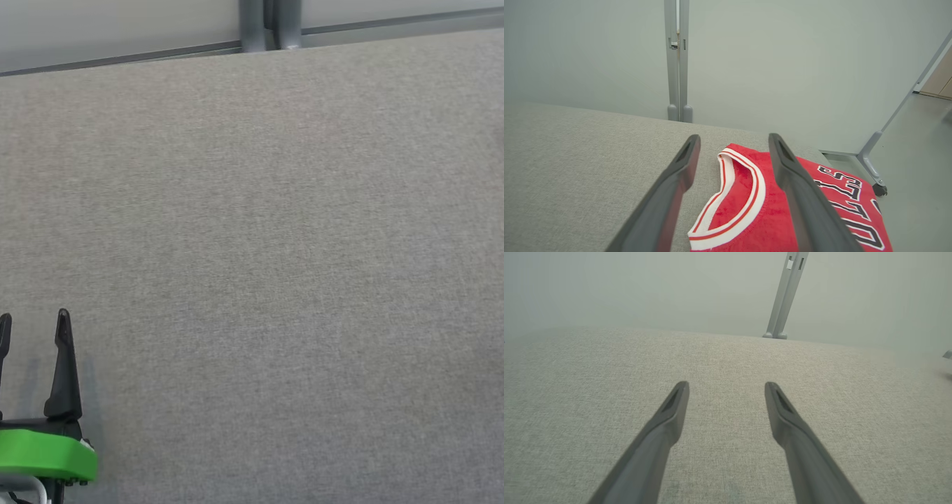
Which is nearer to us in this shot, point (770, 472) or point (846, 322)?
Point (770, 472)
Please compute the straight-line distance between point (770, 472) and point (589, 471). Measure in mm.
141 mm
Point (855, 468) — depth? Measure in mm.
169 mm
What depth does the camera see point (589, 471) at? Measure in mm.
136 mm
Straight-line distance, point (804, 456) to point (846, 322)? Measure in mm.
847 mm
